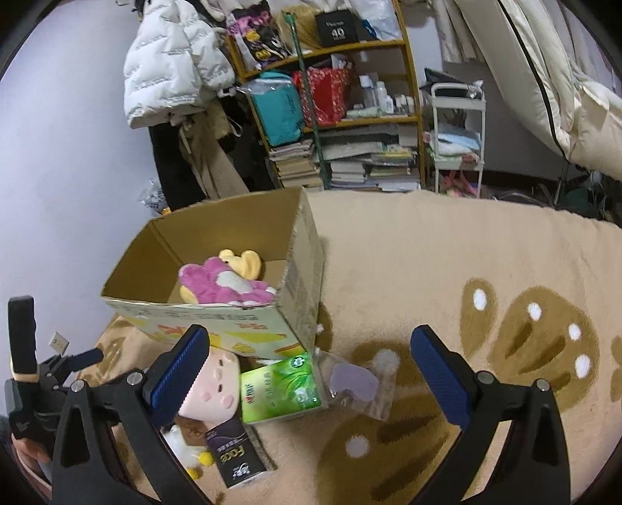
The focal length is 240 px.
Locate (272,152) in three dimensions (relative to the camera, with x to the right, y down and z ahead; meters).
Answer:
(-0.166, -0.475, 0.993)

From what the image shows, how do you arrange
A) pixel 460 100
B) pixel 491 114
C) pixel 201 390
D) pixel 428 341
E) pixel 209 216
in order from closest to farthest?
1. pixel 428 341
2. pixel 201 390
3. pixel 209 216
4. pixel 460 100
5. pixel 491 114

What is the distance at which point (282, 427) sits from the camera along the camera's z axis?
0.595ft

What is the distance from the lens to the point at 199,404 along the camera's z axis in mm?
164

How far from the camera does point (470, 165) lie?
0.658m

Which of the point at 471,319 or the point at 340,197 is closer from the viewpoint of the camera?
the point at 471,319

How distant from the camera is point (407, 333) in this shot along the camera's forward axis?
219 mm

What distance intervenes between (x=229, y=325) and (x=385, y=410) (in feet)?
0.500

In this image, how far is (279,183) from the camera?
1138 millimetres

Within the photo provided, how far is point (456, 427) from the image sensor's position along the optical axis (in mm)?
139

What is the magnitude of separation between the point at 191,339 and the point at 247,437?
145mm

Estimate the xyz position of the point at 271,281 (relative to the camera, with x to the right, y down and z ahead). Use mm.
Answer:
(-49, 29, 305)

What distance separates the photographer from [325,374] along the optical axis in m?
0.188

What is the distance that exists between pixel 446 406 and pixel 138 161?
1376 millimetres

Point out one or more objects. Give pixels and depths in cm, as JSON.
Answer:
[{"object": "green tissue pack", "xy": [280, 385], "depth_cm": 18.3}, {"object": "pink plush", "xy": [222, 284], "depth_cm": 23.0}]

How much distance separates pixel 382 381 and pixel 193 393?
0.555 ft

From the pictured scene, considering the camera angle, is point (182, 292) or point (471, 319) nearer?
point (471, 319)

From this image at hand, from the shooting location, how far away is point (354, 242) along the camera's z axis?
1.098 feet
